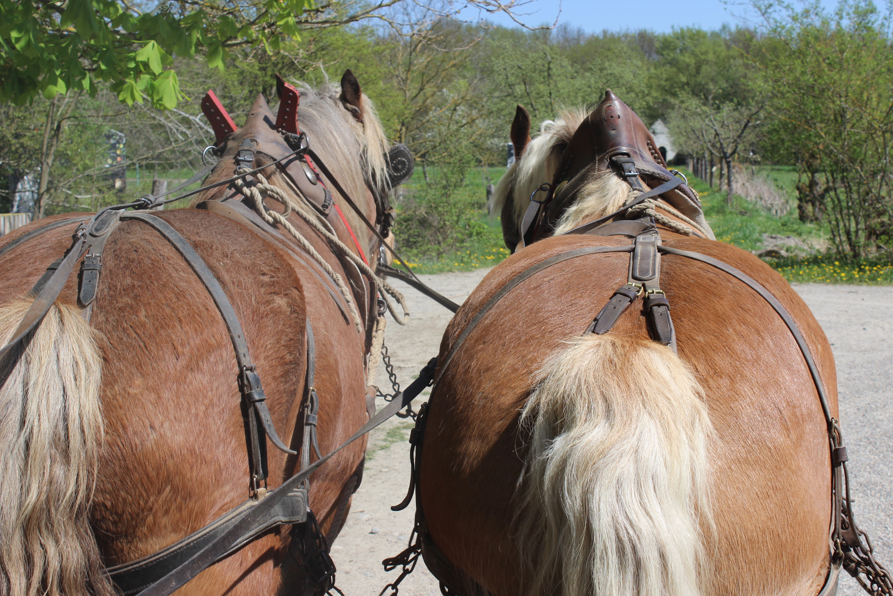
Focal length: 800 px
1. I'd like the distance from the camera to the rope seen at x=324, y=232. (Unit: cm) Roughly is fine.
176 centimetres
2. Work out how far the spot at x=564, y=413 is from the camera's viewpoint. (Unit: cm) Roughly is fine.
112 centimetres
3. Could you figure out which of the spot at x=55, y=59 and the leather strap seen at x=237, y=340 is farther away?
The spot at x=55, y=59
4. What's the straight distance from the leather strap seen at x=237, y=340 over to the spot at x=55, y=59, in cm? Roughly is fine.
136 centimetres
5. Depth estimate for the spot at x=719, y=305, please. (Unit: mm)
1234 millimetres
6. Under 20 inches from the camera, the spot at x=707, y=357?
No
